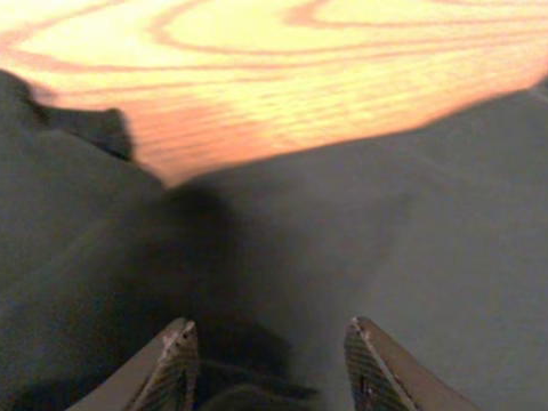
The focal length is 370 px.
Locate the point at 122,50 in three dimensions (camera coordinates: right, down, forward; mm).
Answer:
(-95, -97, 231)

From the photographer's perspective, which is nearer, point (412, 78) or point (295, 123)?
point (295, 123)

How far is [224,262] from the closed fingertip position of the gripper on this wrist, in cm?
9.2

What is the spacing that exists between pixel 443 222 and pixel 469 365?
3.09 inches

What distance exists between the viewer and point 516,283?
0.209 metres

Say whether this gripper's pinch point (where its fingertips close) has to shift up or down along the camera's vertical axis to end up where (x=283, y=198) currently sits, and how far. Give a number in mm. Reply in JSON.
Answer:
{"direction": "up", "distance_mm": 38}

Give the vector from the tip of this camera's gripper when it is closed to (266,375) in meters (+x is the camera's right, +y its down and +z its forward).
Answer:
(-0.002, 0.042, 0.070)

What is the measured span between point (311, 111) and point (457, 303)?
0.140m

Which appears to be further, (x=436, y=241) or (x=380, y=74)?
(x=380, y=74)

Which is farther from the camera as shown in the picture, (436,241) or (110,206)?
(436,241)

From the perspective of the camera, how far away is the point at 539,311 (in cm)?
20.4

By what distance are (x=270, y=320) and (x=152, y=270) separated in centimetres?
6.1

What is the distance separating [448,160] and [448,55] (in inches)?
4.02

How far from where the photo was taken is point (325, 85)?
249 millimetres

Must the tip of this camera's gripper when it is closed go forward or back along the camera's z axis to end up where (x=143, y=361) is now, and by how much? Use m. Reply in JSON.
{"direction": "back", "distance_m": 0.026}

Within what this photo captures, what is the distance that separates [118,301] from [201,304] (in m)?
0.037

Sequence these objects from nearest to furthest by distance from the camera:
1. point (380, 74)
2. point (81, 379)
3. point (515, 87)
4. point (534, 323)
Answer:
1. point (81, 379)
2. point (534, 323)
3. point (380, 74)
4. point (515, 87)

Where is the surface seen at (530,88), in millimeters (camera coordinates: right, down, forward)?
(200, -91, 288)

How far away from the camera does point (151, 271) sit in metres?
0.176

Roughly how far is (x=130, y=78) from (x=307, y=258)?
0.493 ft

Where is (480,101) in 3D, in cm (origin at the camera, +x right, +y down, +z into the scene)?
(15.1, -7.7, 27.1)

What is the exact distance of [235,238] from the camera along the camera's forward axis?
0.191 m

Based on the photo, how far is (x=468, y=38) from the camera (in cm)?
30.2

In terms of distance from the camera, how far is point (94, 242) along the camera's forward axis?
0.580ft

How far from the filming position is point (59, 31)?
0.229m

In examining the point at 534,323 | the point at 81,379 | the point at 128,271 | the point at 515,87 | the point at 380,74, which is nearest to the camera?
the point at 81,379

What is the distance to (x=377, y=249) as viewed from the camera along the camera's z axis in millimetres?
202
